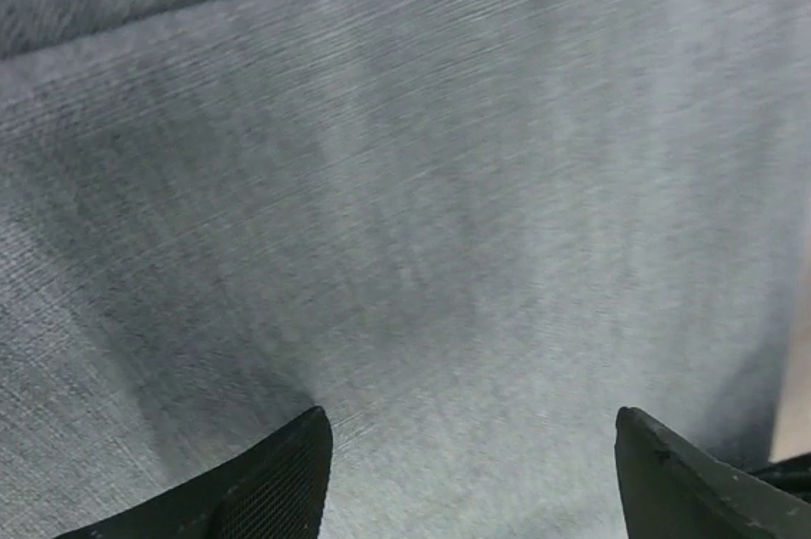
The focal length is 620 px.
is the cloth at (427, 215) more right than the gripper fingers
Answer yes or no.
no
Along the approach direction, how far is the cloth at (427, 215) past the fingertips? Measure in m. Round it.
0.04 meters
